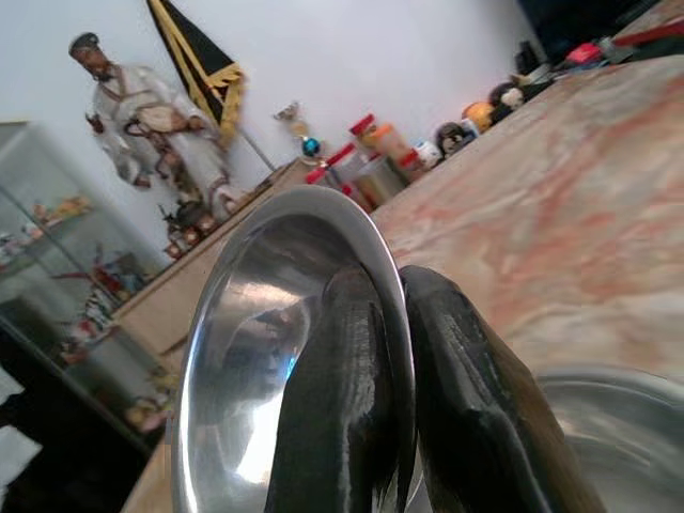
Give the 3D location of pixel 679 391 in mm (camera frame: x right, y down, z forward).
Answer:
(127, 53, 162)

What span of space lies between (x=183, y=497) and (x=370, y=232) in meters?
0.102

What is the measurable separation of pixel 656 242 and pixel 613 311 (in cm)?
7.2

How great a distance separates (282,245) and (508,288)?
0.959 feet

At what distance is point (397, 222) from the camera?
0.763 meters

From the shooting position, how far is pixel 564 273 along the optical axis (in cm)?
34.9

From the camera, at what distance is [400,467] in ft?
0.232

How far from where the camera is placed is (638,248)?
0.318m

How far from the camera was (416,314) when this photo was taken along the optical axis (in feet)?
0.244

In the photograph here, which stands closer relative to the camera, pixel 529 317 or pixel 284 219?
pixel 284 219

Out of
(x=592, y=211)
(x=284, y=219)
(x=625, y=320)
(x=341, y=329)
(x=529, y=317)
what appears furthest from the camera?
(x=592, y=211)

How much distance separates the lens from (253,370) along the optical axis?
0.523ft

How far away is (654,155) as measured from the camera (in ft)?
1.335

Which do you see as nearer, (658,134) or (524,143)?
(658,134)

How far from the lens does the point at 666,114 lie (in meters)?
0.456

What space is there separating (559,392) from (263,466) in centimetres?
14.1

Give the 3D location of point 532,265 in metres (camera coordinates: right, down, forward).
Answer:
(0.172, 0.014, 0.388)

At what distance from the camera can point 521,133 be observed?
733mm

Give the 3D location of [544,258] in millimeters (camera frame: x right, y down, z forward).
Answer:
(181, 7, 385)

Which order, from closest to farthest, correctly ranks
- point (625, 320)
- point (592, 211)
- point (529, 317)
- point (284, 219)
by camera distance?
point (284, 219), point (625, 320), point (529, 317), point (592, 211)

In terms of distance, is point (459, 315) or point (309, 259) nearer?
point (459, 315)

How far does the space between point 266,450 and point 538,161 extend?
547 mm

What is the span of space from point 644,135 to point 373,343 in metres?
0.512
